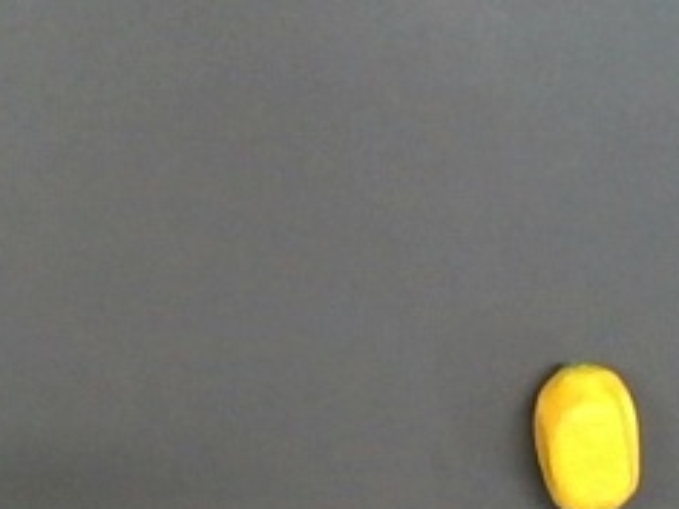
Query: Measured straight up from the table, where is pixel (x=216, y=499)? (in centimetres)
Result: 0.0
